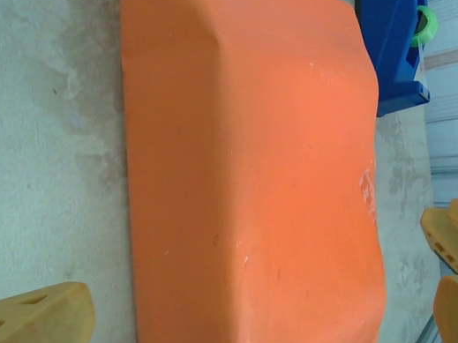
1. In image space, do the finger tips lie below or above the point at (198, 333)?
above
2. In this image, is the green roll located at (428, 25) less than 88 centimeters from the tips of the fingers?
yes
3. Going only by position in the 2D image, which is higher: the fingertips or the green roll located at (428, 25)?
the green roll located at (428, 25)
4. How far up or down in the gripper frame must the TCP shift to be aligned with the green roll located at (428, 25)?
up 4.8 centimeters
